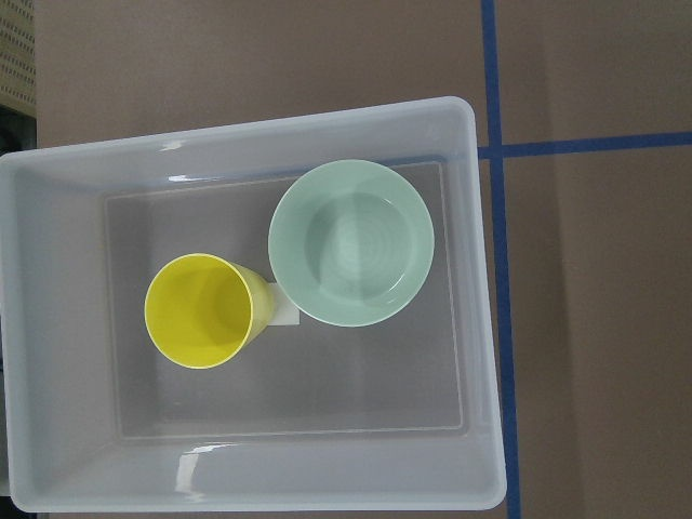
the yellow cup near <199, 309> camera depth: 0.39 metres
camera depth of the point at <468, 348>: 0.38 metres
the point at <355, 338> distance from viewpoint: 0.40 metres
distance from camera to the pale green bowl near <351, 240>: 0.40 metres
